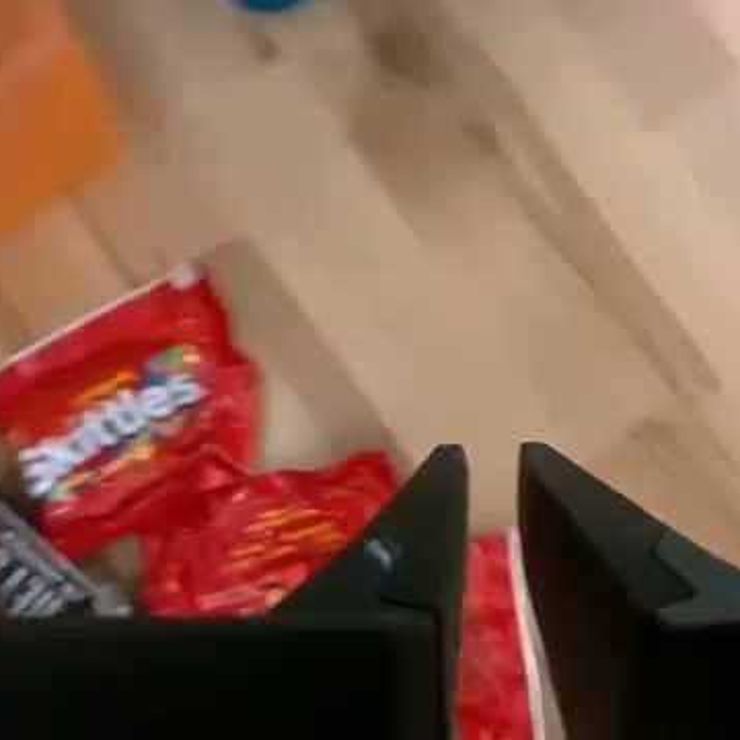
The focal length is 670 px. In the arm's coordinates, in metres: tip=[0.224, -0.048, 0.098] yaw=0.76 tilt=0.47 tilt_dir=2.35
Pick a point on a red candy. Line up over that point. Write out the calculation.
Red candy: pixel (124, 401)
Going straight down, the gripper lands at: (482, 461)
Offset right in the image ≈ -0.107 m
Offset up in the image ≈ 0.018 m
Image right, in the arm's axes = (cos(yaw), sin(yaw)) = (cos(0.76), sin(0.76)) = (0.725, 0.689)
Image up, in the arm's axes = (-sin(yaw), cos(yaw)) = (-0.689, 0.725)
Move = offset right × image right + offset up × image up = -0.107 × (0.725, 0.689) + 0.018 × (-0.689, 0.725) = (-0.090, -0.061) m
Goal = tip + move = (0.224, -0.048) + (-0.090, -0.061) = (0.134, -0.109) m
Length of the move = √((-0.090)² + (-0.061)²) = 0.109 m
Already lined up (within 0.02 m)? 0.109 ≥ 0.02, so no
